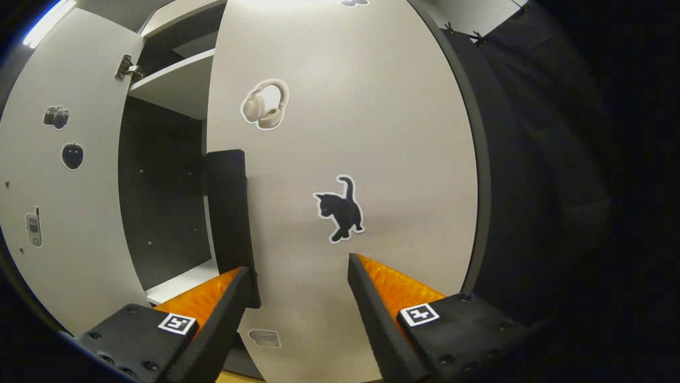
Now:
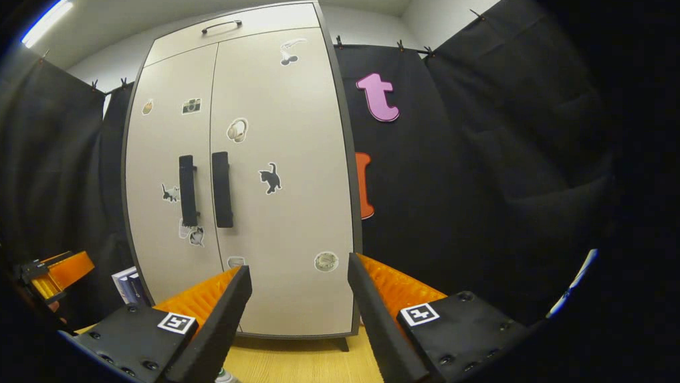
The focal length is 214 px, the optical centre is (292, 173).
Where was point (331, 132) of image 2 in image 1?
[454, 117]
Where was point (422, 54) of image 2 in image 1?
[473, 39]
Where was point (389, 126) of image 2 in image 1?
hidden
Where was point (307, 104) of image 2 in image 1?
[404, 63]
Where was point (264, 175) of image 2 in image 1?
[330, 202]
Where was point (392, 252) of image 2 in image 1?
hidden
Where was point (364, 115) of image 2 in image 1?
hidden
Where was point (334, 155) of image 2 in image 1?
[462, 163]
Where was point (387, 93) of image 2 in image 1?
hidden
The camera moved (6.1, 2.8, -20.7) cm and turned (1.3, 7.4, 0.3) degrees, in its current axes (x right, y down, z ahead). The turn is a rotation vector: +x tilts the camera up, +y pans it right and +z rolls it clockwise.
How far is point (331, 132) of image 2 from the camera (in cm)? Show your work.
Same point in image 1: (454, 117)
Lens distortion: too large to triangulate
Depth: about 38.0 cm
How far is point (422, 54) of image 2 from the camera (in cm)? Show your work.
Same point in image 1: (473, 39)
Lens distortion: too large to triangulate
Depth: about 89.0 cm
